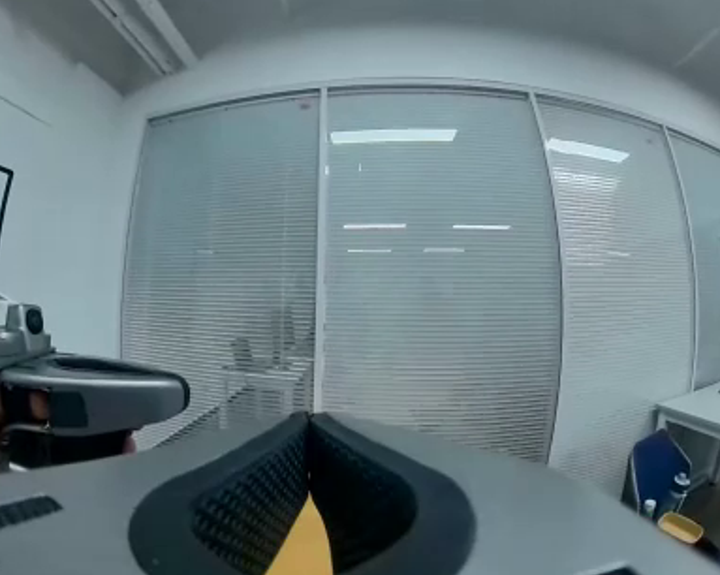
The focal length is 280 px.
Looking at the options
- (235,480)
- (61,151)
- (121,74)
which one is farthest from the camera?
(121,74)

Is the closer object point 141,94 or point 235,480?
point 235,480

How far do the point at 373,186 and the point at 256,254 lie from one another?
65.6 cm

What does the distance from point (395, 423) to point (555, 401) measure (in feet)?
2.61

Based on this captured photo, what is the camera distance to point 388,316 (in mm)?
1288

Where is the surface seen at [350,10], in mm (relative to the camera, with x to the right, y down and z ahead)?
(20, -1762, 1354)

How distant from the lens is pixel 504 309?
4.211ft

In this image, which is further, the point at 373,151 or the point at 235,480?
the point at 373,151

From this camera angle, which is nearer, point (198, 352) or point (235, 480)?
point (235, 480)

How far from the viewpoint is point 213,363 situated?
127.4 centimetres

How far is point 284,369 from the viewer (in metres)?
1.28

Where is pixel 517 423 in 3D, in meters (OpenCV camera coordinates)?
(0.768, 0.646, 1.248)

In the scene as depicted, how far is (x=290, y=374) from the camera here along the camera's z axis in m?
1.28

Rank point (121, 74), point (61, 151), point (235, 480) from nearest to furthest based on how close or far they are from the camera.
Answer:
point (235, 480)
point (61, 151)
point (121, 74)

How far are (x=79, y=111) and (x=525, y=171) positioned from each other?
102.66 inches

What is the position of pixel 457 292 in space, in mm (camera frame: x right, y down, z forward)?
(445, 23, 1290)

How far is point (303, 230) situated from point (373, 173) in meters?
0.44

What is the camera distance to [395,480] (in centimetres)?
6.8

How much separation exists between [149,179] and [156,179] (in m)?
0.06

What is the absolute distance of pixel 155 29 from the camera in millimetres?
1065

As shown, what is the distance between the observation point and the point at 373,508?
0.07m

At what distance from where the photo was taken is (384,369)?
1.27 m

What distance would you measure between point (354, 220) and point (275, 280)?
47.2cm
